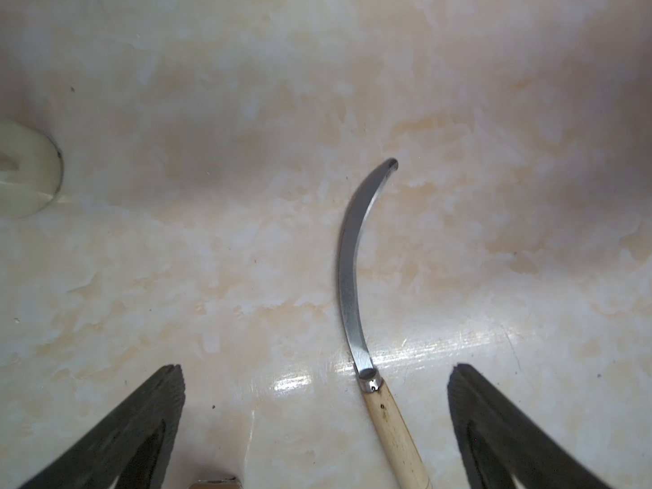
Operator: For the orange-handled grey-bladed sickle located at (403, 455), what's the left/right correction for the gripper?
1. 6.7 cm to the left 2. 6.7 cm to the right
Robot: 2
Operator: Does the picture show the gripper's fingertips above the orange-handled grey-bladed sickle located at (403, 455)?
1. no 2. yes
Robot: 2
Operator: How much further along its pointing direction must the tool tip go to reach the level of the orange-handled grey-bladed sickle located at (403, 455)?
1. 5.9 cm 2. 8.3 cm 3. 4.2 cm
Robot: 1
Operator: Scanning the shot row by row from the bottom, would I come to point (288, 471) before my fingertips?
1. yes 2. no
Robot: 1
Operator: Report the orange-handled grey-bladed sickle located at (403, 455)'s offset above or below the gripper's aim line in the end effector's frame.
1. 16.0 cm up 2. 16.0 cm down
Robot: 2
